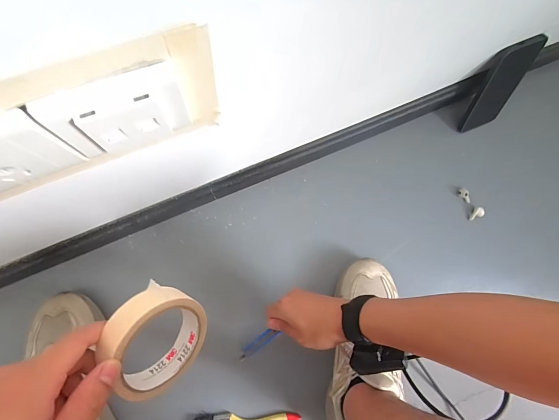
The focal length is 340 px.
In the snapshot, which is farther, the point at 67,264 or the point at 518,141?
the point at 518,141

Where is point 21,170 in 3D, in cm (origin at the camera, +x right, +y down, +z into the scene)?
(-18.3, -2.7, 24.8)

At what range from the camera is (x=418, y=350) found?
0.34 m

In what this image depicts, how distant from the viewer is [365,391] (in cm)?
42.8

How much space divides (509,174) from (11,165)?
42.44 inches

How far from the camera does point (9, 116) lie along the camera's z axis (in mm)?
198

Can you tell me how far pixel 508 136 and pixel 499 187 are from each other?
5.70 inches

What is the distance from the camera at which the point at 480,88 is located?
55.7 centimetres

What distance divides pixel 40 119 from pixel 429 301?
35.6 cm

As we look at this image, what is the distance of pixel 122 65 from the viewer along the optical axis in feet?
0.66

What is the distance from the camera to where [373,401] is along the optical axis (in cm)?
39.6

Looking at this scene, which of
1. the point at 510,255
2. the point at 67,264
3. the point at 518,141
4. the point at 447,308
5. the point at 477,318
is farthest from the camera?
the point at 518,141

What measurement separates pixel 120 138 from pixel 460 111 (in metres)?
0.56

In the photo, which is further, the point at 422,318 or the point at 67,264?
the point at 67,264

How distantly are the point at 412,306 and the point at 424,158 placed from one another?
0.37 meters

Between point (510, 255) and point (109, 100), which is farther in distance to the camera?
point (510, 255)

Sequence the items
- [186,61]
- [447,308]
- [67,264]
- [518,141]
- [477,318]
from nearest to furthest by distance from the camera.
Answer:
[186,61] → [477,318] → [447,308] → [67,264] → [518,141]

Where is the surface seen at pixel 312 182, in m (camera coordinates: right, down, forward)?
(0.059, -0.046, 0.610)

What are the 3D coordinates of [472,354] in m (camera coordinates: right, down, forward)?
(0.173, 0.130, 0.290)

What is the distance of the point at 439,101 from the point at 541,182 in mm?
513

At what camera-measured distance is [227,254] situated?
1.916 ft

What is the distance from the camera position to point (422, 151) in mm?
636

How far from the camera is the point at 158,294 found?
0.939ft
